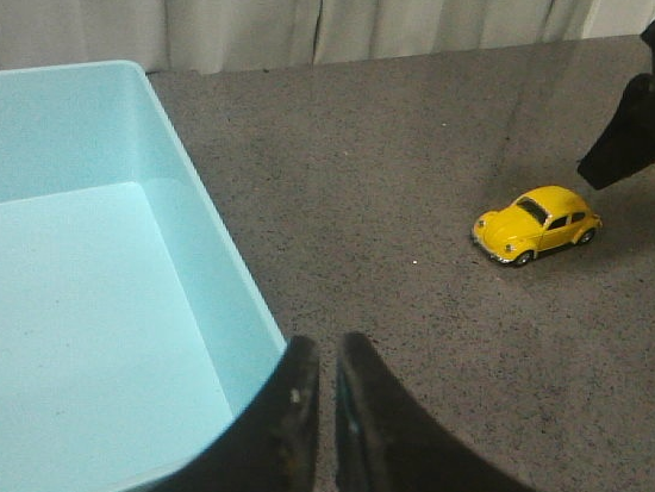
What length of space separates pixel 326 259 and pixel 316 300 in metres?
0.045

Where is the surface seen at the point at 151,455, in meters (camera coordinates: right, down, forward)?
(-0.092, 0.110, 0.312)

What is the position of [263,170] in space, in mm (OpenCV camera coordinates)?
(-57, -67, 523)

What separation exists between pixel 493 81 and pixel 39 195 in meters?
0.521

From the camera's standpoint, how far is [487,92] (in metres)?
0.688

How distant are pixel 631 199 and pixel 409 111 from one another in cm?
23.5

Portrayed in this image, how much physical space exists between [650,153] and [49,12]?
0.524m

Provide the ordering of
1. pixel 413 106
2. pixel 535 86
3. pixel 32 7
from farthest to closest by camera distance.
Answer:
pixel 535 86, pixel 413 106, pixel 32 7

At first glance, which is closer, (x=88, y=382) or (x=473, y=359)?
(x=88, y=382)

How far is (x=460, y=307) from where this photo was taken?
1.375 ft

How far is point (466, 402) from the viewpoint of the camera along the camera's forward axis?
14.10 inches

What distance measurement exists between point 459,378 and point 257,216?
0.203 meters

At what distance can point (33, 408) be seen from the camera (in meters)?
0.326

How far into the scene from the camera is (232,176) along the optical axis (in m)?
0.511

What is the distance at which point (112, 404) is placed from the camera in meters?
0.332

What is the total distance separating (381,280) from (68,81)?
0.853ft

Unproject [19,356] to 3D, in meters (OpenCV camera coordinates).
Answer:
(-0.181, 0.065, 0.349)

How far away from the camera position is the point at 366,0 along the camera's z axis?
26.51 inches

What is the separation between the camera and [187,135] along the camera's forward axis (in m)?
0.555

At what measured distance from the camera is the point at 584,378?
0.381 m

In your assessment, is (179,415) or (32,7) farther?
(32,7)

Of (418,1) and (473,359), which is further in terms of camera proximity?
(418,1)

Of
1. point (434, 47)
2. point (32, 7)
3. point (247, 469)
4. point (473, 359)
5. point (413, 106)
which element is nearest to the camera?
point (247, 469)
